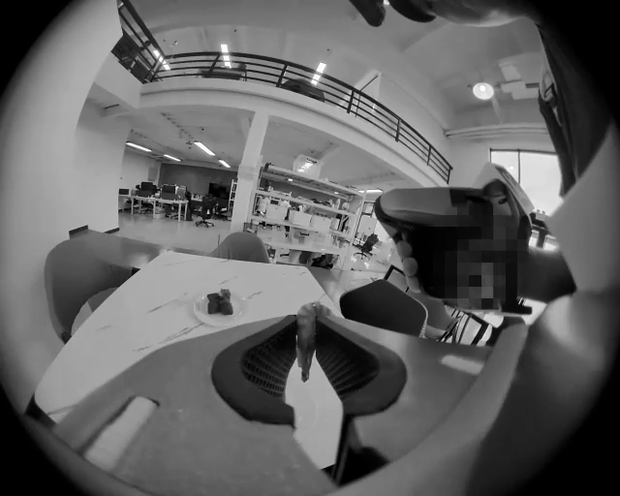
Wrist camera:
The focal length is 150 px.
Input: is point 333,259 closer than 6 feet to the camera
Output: no
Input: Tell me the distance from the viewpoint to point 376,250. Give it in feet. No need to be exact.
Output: 19
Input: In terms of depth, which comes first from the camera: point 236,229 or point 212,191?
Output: point 236,229
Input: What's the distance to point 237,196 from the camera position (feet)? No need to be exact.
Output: 6
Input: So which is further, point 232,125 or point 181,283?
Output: point 232,125
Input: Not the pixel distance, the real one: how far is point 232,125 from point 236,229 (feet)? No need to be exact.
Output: 8
